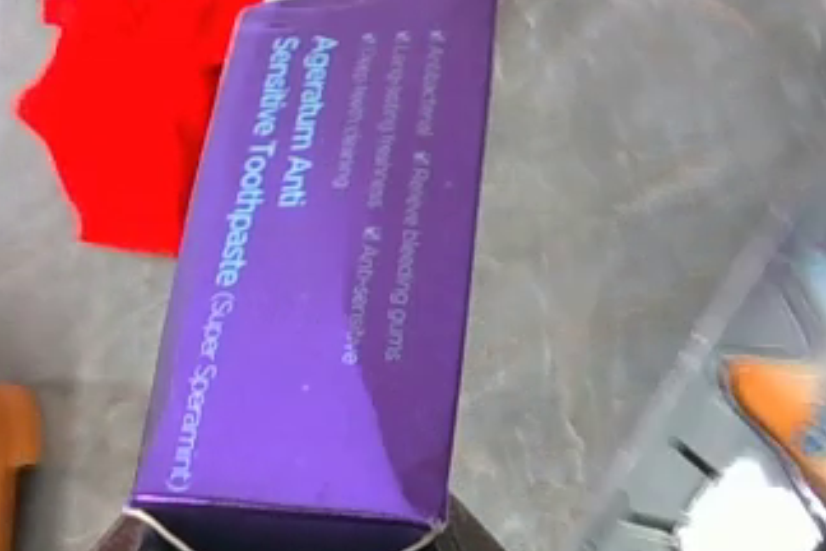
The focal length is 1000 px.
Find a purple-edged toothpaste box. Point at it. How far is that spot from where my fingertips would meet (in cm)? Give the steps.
Where the fingertips would meet: at (303, 506), depth ≈ 14.9 cm
Purple-edged toothpaste box: at (297, 460), depth ≈ 11.7 cm
Ahead = object depth − fingertip depth = 11.7 − 14.9 = -3.2 cm
Right of the fingertips ≈ 0.0 cm
Down from the fingertips ≈ -1.0 cm
Total distance = √(ahead² + right² + down²) = √((-3.2)² + 0.0² + (-1.0)²) = 3.4 cm
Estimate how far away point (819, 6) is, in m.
0.260
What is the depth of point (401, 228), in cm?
12.9
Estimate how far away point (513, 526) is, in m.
0.308
